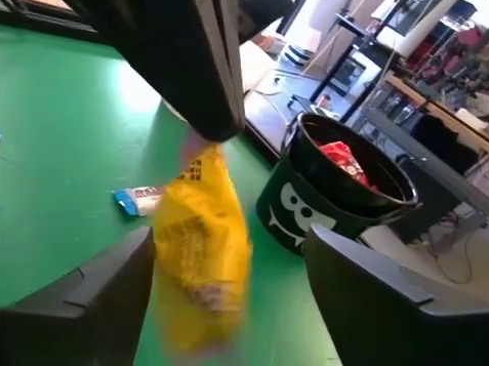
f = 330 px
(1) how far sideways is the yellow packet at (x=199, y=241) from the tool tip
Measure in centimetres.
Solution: left: 1.1 cm
